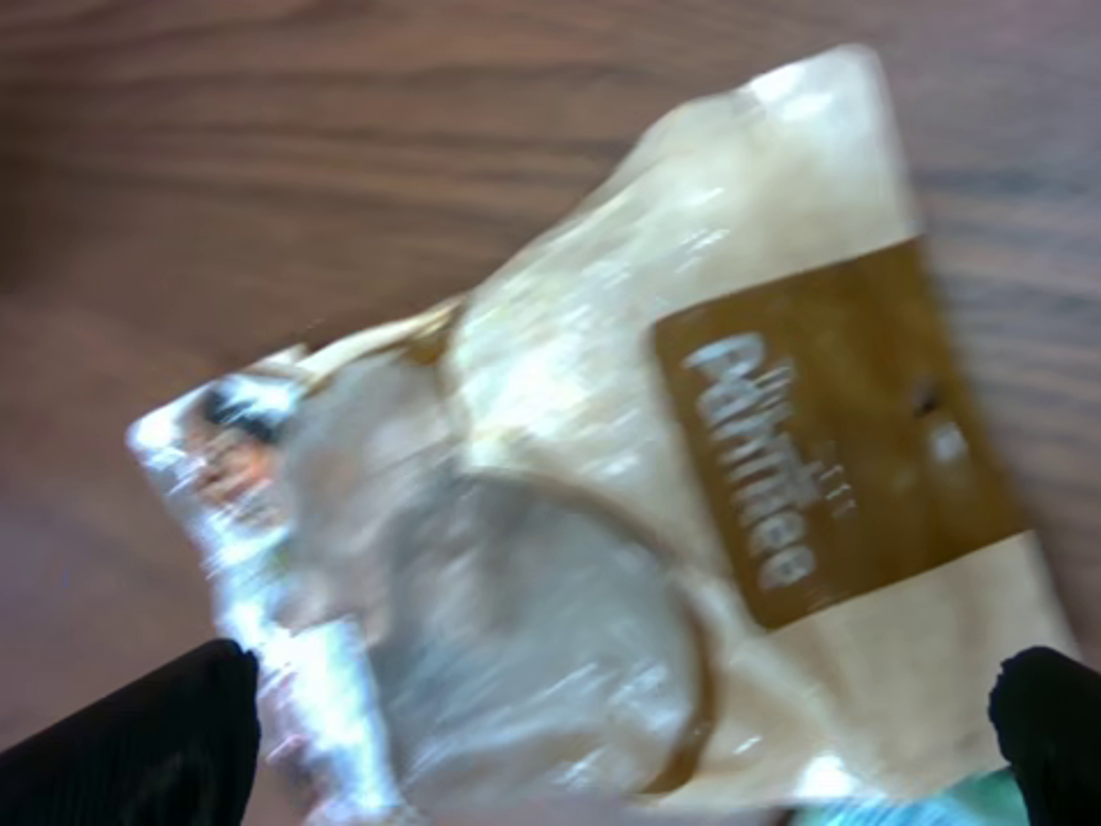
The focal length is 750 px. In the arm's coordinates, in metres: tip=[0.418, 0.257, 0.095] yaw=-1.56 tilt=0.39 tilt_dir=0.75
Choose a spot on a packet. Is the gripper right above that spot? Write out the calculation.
Packet: at (606, 526)
Spot straight below the gripper: (731, 537)
Offset right in the image ≈ -0.027 m
Offset up in the image ≈ 0.000 m
Image right, in the arm's axes = (cos(yaw), sin(yaw)) = (cos(-1.56), sin(-1.56)) = (0.011, -1.000)
Image up, in the arm's axes = (-sin(yaw), cos(yaw)) = (1.000, 0.011)
Move = offset right × image right + offset up × image up = -0.027 × (0.011, -1.000) + 0.000 × (1.000, 0.011) = (0.000, 0.027) m
Target = tip + move = (0.418, 0.257) + (0.000, 0.027) = (0.418, 0.284) m
Distance to move = √(0.000² + 0.027²) = 0.027 m
Lined up (within 0.02 m)? 0.027 ≥ 0.02, so no
